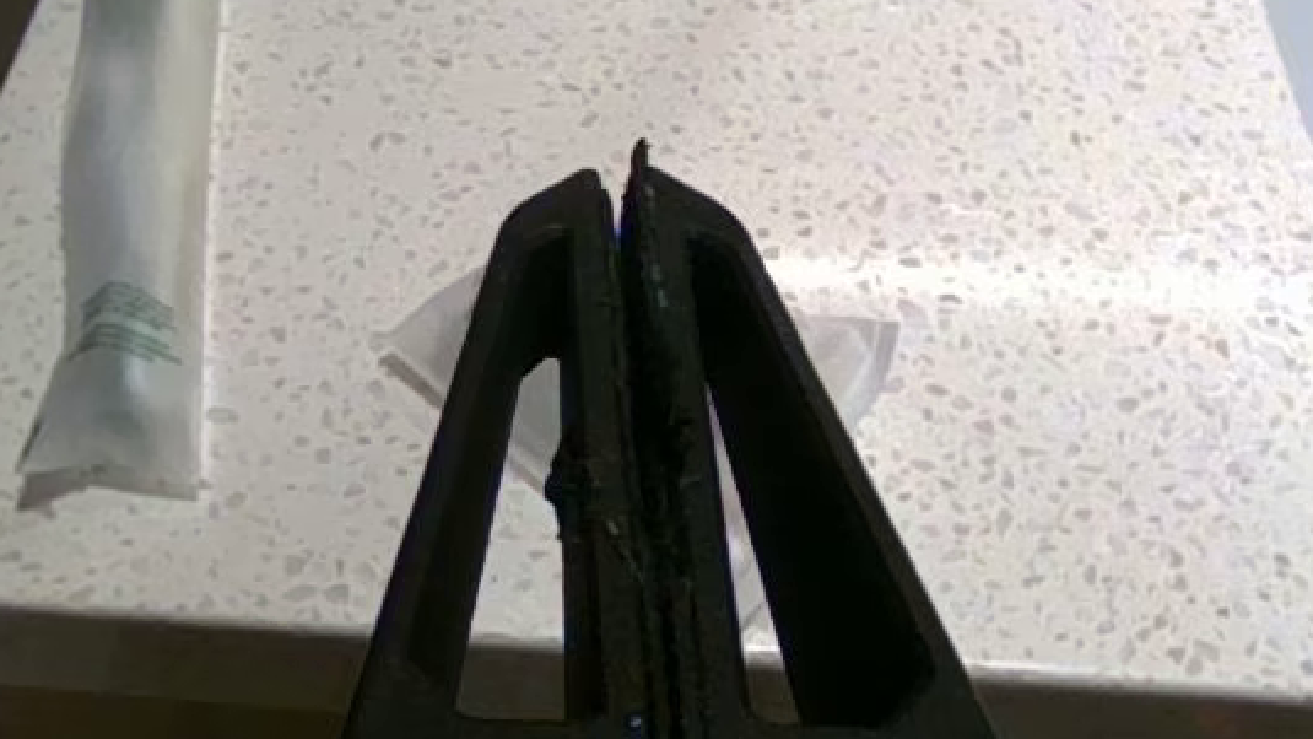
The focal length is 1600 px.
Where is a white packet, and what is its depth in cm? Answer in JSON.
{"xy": [119, 413], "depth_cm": 31.4}
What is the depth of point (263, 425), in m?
0.328
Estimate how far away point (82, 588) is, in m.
0.306
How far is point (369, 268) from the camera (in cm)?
35.4
